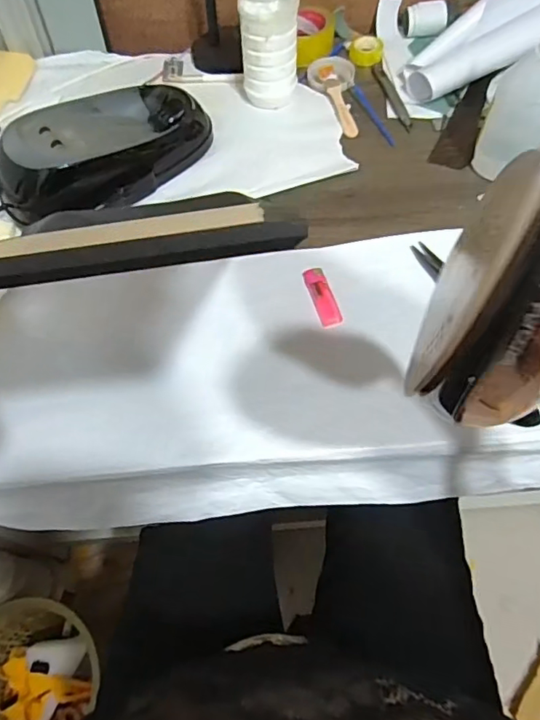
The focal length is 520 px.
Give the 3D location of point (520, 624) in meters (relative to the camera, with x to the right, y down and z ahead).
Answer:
(0.481, 0.509, 1.063)

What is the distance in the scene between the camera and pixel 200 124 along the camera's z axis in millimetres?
706

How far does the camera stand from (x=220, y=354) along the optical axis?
1.889 feet

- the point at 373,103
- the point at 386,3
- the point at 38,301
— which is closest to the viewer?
the point at 38,301

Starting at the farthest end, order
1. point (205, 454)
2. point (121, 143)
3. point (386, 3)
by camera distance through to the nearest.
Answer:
point (386, 3)
point (121, 143)
point (205, 454)

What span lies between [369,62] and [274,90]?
180 mm

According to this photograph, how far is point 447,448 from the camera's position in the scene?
20.66 inches

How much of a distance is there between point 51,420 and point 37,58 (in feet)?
2.160

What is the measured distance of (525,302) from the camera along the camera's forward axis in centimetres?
19.3

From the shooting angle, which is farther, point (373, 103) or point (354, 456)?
point (373, 103)

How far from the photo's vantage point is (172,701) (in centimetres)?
30.1

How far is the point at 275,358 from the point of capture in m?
0.576

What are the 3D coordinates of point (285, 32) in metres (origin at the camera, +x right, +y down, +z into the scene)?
(0.020, -0.442, 0.677)

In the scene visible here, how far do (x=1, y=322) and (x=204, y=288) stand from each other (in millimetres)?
241

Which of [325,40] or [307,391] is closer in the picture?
[307,391]

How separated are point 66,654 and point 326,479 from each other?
2.245 feet

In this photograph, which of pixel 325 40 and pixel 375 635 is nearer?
pixel 375 635

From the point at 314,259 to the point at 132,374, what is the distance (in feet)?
0.835

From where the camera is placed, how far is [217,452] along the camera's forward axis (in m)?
0.526

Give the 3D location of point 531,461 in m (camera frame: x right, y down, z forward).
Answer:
(0.267, 0.102, 0.557)

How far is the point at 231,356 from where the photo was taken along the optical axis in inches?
22.66

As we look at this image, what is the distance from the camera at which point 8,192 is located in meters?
0.627

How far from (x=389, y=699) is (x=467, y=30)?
80.7cm
